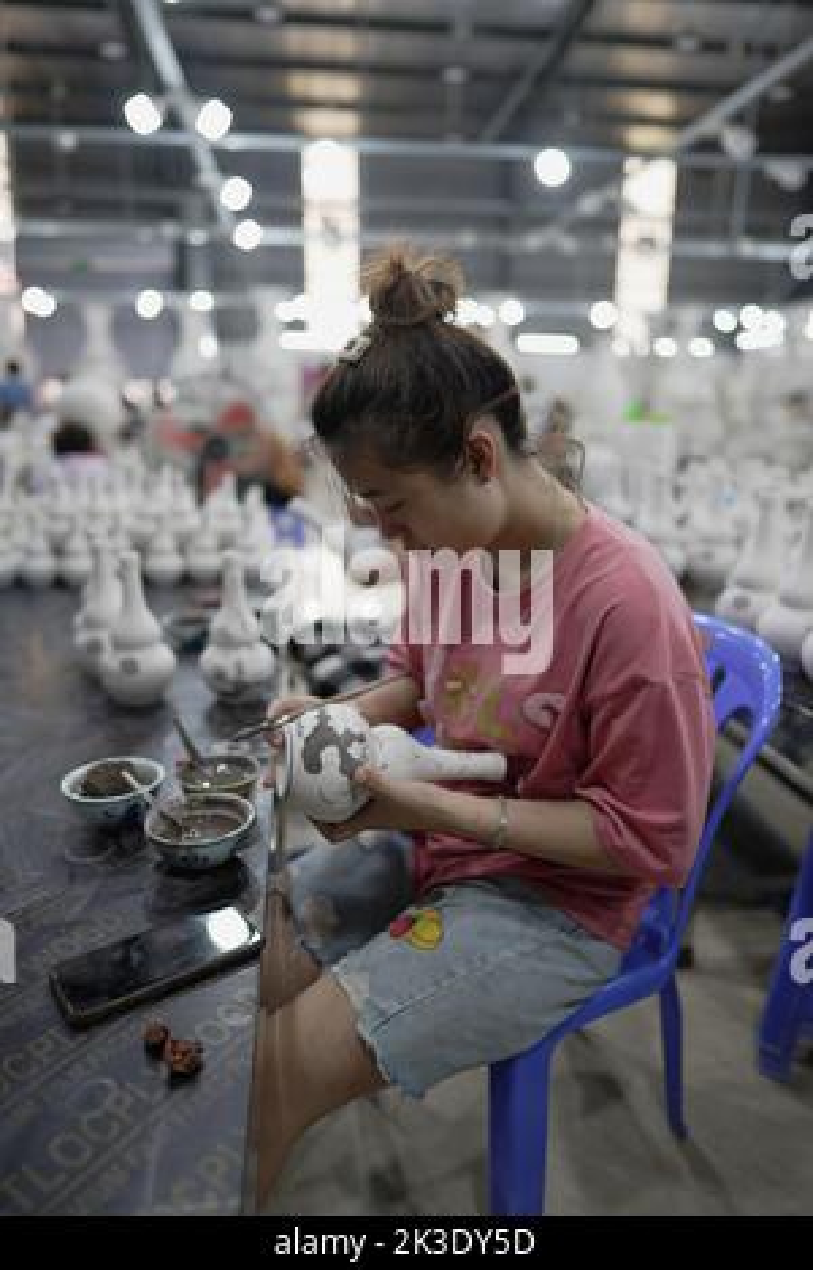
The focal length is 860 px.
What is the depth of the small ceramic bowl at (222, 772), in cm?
136.2
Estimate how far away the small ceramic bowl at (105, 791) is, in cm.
122.5
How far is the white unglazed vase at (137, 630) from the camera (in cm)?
170.7
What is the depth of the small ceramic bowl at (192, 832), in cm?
118.5
